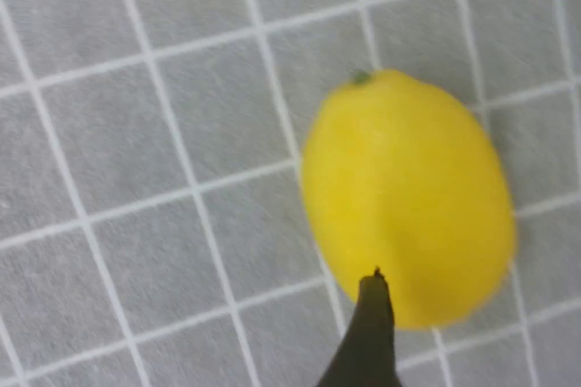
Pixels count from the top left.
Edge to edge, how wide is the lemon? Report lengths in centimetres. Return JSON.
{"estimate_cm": 6.2}
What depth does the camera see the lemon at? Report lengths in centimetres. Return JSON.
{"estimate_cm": 14.8}
